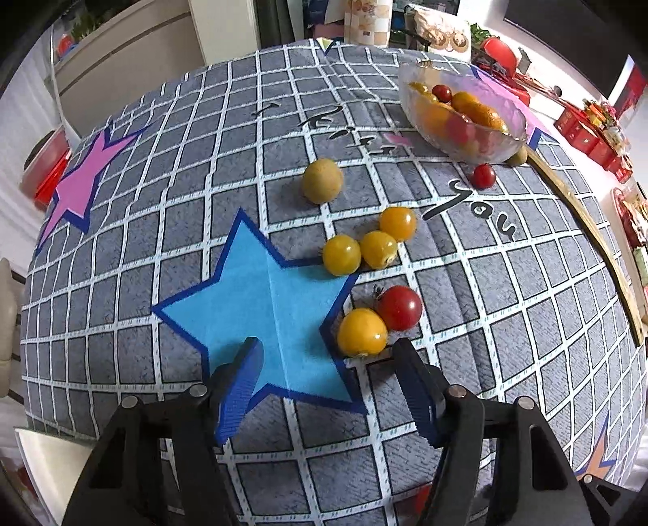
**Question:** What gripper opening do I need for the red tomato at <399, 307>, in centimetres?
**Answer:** ~2.5 cm

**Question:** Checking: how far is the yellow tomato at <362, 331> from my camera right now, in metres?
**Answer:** ~0.108 m

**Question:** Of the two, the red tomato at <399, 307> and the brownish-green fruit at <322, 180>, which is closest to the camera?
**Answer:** the red tomato

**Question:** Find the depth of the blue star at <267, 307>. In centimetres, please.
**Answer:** ~13.2 cm

